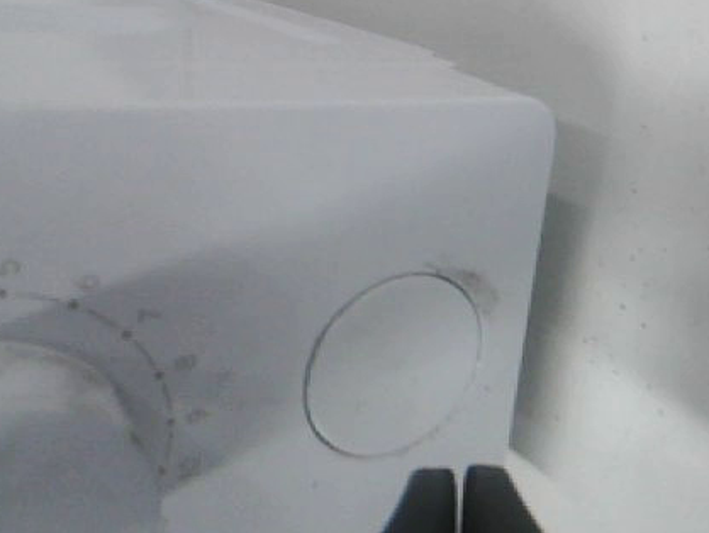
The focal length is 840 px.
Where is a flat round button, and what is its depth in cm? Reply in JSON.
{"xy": [396, 364], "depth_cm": 14.5}
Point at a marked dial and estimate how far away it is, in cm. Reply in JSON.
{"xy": [19, 445], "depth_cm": 9.7}
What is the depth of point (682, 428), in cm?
15.3
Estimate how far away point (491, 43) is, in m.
0.185
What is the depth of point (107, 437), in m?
0.103
